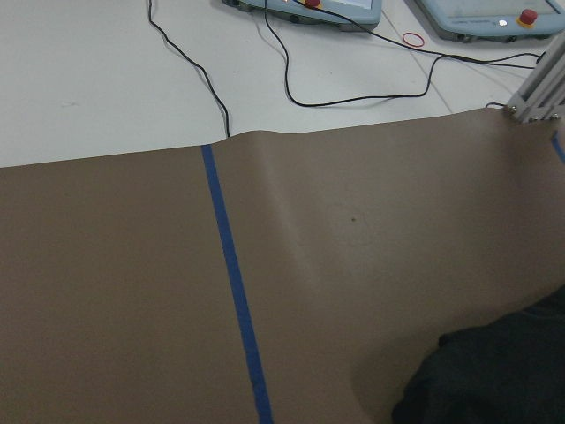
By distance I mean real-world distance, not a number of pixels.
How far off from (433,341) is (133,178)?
0.980ft

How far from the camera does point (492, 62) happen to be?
2.461 feet

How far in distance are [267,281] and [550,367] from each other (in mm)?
225

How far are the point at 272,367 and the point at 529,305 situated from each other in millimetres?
236

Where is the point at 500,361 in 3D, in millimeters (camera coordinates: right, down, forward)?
(167, 113, 314)

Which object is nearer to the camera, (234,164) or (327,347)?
(327,347)

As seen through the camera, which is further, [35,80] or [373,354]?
[35,80]

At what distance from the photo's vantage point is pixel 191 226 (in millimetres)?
363

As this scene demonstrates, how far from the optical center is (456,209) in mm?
412

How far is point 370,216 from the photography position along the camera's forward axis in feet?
1.29

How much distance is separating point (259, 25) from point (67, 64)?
0.32 m

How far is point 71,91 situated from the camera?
577mm

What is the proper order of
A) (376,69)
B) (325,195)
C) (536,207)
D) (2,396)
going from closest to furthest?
1. (2,396)
2. (325,195)
3. (536,207)
4. (376,69)

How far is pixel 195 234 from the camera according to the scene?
0.36 metres

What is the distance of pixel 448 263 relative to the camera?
1.235 feet

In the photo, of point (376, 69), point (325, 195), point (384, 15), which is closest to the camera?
point (325, 195)

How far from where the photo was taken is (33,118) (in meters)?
0.54

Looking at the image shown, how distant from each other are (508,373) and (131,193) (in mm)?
344

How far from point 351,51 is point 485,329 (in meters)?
0.54

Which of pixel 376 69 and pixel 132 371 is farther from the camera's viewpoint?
pixel 376 69

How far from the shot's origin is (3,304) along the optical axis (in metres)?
0.31

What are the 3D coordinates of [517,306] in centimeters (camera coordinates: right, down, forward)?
(20.7, 8.1, 36.2)

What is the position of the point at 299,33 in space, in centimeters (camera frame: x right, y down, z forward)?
(3.0, -32.1, 72.7)
